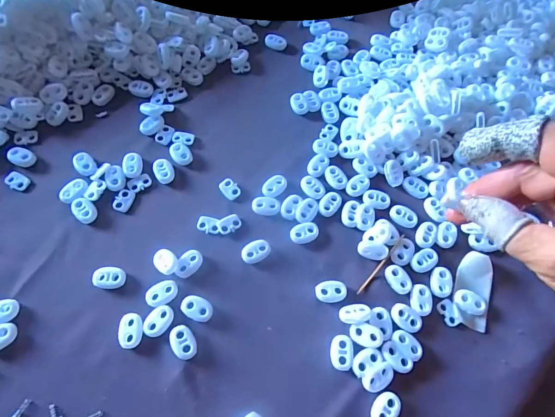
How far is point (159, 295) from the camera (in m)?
0.25
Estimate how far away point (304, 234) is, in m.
0.28
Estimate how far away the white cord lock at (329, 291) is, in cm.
26.4
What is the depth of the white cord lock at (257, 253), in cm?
27.4
